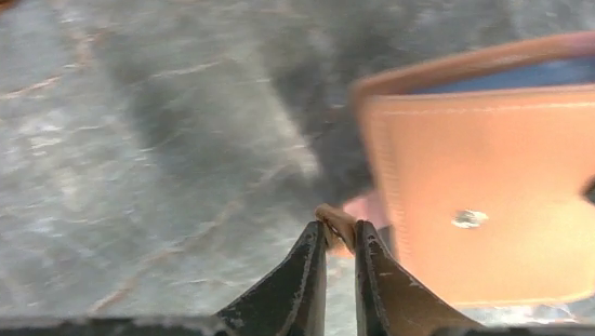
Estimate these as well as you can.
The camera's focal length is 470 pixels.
<question>What's the depth of the surface at [551, 22] in this frame? Use centimeters.</question>
<answer>18.4 cm.</answer>
<question>Need to know the nearer one: the surface at [382, 308] or the surface at [373, 65].</question>
<answer>The surface at [382, 308].</answer>
<question>I'd like the distance from the camera to the surface at [55, 215]. Use centimeters.</question>
<answer>15.0 cm.</answer>
<question>From the camera's point of view, which is nearer: the surface at [240, 128] or the surface at [382, 184]?</question>
<answer>The surface at [382, 184].</answer>
<question>How distant is the surface at [551, 22] from the surface at [373, 65]? Use centimeters.</question>
<answer>8.3 cm.</answer>
<question>At what distance from the camera does the surface at [269, 153] appear? Use centimeters.</question>
<answer>16.4 cm.</answer>
<question>dist the surface at [269, 153] to the surface at [240, 128]? Use centimeters.</question>
<answer>1.4 cm.</answer>
